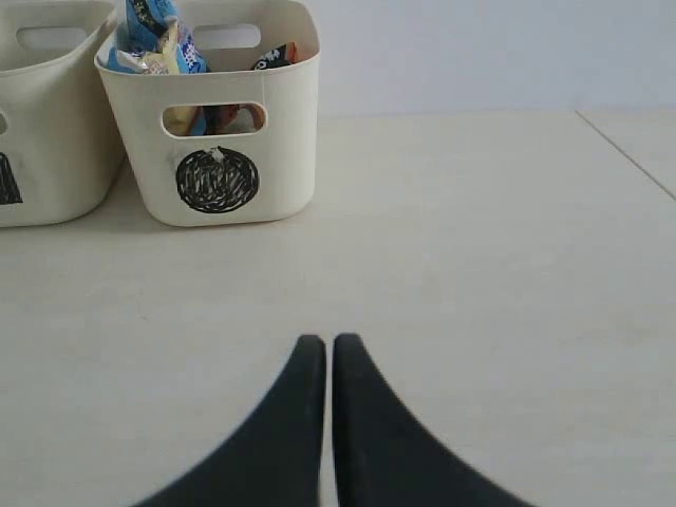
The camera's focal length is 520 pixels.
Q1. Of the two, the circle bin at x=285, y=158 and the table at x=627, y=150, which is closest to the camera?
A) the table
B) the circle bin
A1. B

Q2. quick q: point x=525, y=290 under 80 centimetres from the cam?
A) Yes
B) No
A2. A

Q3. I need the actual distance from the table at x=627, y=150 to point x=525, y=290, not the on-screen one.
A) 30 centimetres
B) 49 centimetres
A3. A

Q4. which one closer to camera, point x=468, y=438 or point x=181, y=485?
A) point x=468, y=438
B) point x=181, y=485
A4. B

